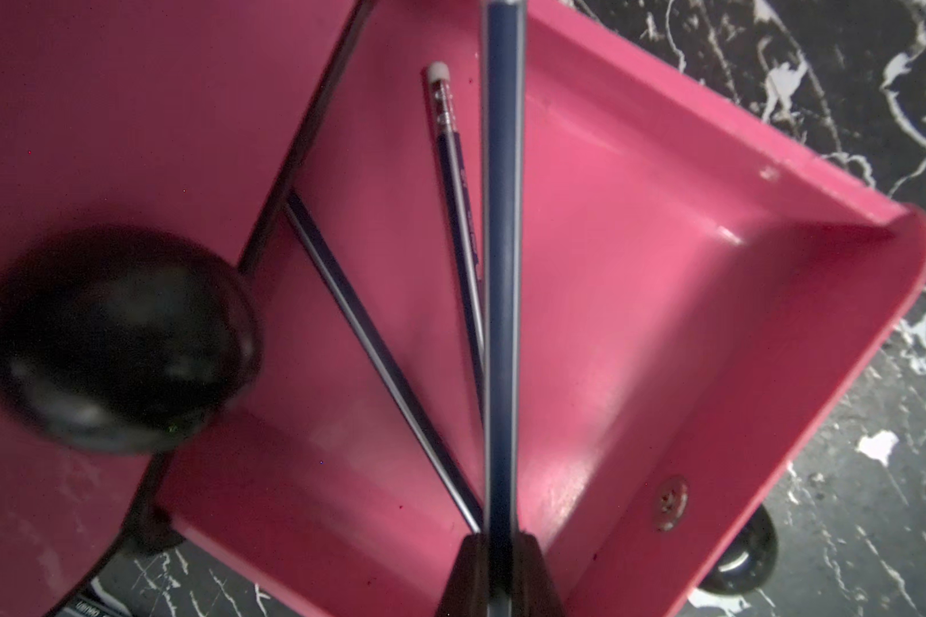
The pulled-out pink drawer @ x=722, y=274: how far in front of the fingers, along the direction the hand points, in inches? 1.9 inches
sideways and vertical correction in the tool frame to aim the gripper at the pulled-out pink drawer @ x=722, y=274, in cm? 6.6 centimeters right, 5.2 centimeters up
